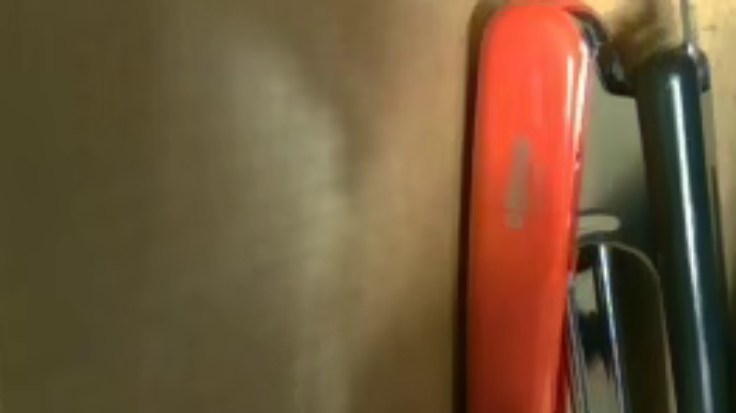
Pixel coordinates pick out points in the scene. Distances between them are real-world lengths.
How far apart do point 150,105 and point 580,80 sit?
0.06 metres

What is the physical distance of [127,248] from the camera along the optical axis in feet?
0.27

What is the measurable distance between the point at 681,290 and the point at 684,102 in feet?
0.09

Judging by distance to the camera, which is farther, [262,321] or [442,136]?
[442,136]

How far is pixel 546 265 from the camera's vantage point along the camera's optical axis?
0.13 meters

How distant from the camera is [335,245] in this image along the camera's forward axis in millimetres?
111

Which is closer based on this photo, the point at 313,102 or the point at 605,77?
the point at 313,102

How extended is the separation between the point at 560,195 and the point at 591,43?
2.1cm

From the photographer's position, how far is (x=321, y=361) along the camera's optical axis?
109 millimetres

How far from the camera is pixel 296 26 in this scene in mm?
100

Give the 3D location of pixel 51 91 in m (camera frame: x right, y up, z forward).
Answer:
(-0.024, 0.009, 0.074)

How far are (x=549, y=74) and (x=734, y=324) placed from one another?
0.05m

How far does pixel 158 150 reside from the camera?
0.08 m

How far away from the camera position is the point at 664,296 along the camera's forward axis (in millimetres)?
130

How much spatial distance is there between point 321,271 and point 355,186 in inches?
0.47

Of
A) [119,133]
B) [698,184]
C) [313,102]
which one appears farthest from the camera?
[698,184]

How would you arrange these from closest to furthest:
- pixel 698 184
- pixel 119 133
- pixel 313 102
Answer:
pixel 119 133
pixel 313 102
pixel 698 184

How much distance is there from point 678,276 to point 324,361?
2.08 inches

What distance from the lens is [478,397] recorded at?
0.14 metres

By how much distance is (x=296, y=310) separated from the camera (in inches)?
4.12

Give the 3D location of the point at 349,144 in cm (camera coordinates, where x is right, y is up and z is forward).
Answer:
(-0.2, 0.7, 11.1)

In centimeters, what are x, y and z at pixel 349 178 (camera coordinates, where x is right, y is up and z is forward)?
(-0.2, 0.3, 11.2)
